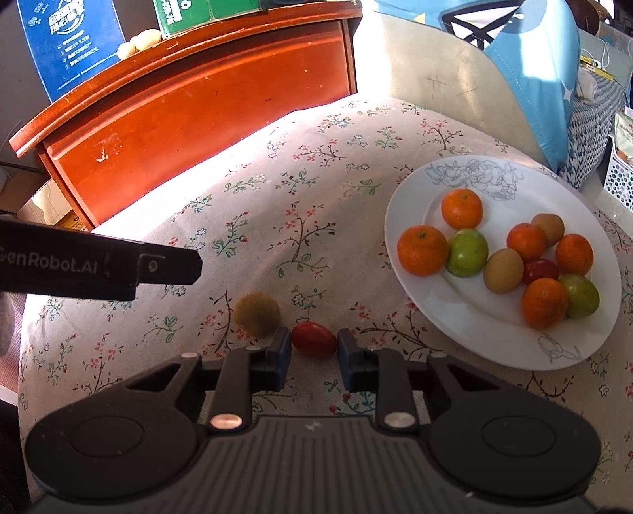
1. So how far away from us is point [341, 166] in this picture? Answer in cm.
28.7 centimeters
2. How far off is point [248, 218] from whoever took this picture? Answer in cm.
25.9 centimeters
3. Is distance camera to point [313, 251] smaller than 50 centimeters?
yes
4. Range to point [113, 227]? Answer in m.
0.298 meters
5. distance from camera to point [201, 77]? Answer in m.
0.284 meters
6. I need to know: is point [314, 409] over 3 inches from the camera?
yes
